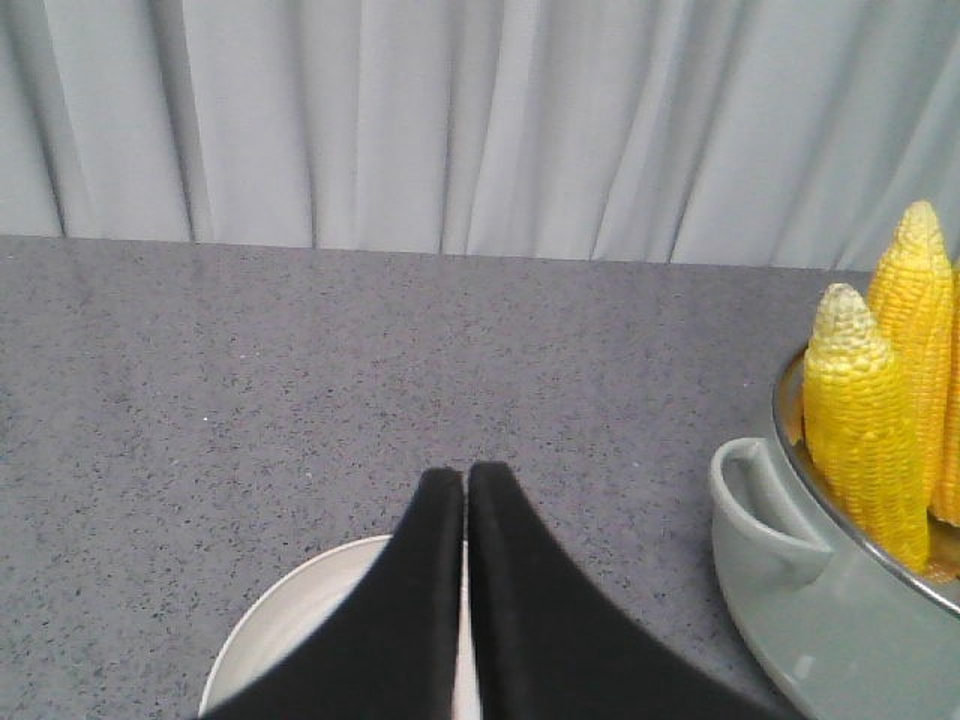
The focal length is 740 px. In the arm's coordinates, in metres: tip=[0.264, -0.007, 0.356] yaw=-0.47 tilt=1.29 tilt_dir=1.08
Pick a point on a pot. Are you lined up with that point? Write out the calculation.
Pot: pixel (851, 633)
Going straight down, the gripper lands: below the image
Offset right in the image ≈ 0.189 m
Offset up in the image ≈ 0.101 m
Image right, in the arm's axes = (cos(yaw), sin(yaw)) = (cos(-0.47), sin(-0.47)) = (0.892, -0.453)
Image up, in the arm's axes = (-sin(yaw), cos(yaw)) = (0.453, 0.892)
Move = offset right * image right + offset up * image up = 0.189 * (0.892, -0.453) + 0.101 * (0.453, 0.892) = (0.214, 0.004) m
Goal = tip + move = (0.264, -0.007) + (0.214, 0.004) = (0.478, -0.003) m
Distance to move = sqrt(0.214^2 + 0.004^2) = 0.214 m
Lined up (within 0.02 m)? 0.214 >= 0.02, so no
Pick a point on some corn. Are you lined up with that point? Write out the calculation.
Corn: pixel (858, 420)
Going straight down, the gripper lands: below the image
Offset right in the image ≈ 0.189 m
Offset up in the image ≈ 0.161 m
Image right, in the arm's axes = (cos(yaw), sin(yaw)) = (cos(-0.47), sin(-0.47)) = (0.892, -0.453)
Image up, in the arm's axes = (-sin(yaw), cos(yaw)) = (0.453, 0.892)
Move = offset right * image right + offset up * image up = 0.189 * (0.892, -0.453) + 0.161 * (0.453, 0.892) = (0.242, 0.058) m
Goal = tip + move = (0.264, -0.007) + (0.242, 0.058) = (0.506, 0.051) m
Distance to move = sqrt(0.242^2 + 0.058^2) = 0.249 m
Lined up (within 0.02 m)? 0.249 >= 0.02, so no
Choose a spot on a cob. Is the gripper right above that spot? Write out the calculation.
Cob: pixel (911, 285)
Going straight down, the gripper lands: below the image
Offset right in the image ≈ 0.252 m
Offset up in the image ≈ 0.252 m
Image right, in the arm's axes = (cos(yaw), sin(yaw)) = (cos(-0.47), sin(-0.47)) = (0.892, -0.453)
Image up, in the arm's axes = (-sin(yaw), cos(yaw)) = (0.453, 0.892)
Move = offset right * image right + offset up * image up = 0.252 * (0.892, -0.453) + 0.252 * (0.453, 0.892) = (0.339, 0.111) m
Goal = tip + move = (0.264, -0.007) + (0.339, 0.111) = (0.603, 0.104) m
Distance to move = sqrt(0.339^2 + 0.111^2) = 0.357 m
Lined up (within 0.02 m)? 0.357 >= 0.02, so no
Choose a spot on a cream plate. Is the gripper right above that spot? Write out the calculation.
Cream plate: pixel (302, 600)
Going straight down, the gripper lands: below the image
Offset right in the image ≈ -0.065 m
Offset up in the image ≈ 0.155 m
Image right, in the arm's axes = (cos(yaw), sin(yaw)) = (cos(-0.47), sin(-0.47)) = (0.892, -0.453)
Image up, in the arm's axes = (-sin(yaw), cos(yaw)) = (0.453, 0.892)
Move = offset right * image right + offset up * image up = -0.065 * (0.892, -0.453) + 0.155 * (0.453, 0.892) = (0.012, 0.168) m
Goal = tip + move = (0.264, -0.007) + (0.012, 0.168) = (0.276, 0.161) m
Distance to move = sqrt(0.012^2 + 0.168^2) = 0.168 m
Lined up (within 0.02 m)? 0.168 >= 0.02, so no
